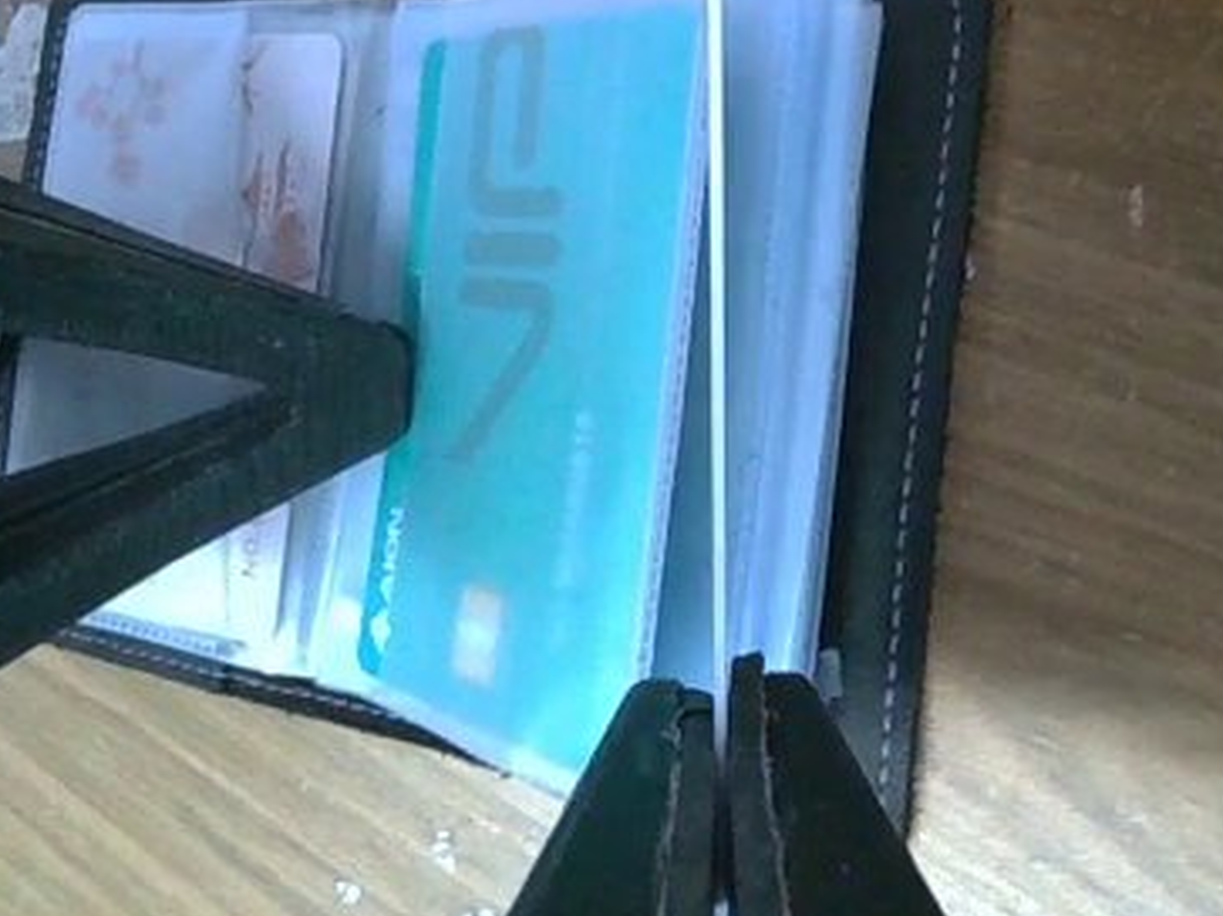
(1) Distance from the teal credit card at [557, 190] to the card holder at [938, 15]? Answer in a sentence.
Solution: The Euclidean distance from the card holder at [938, 15] to the teal credit card at [557, 190] measures 5.0 centimetres.
